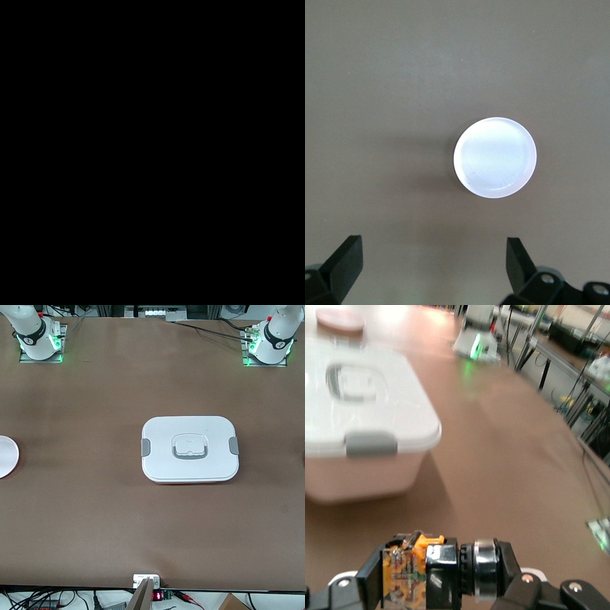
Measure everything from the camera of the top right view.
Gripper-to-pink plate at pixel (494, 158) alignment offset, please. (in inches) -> 4.3 to the right, then 0.1 up
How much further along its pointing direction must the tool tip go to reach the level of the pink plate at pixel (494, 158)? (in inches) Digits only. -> 15.8
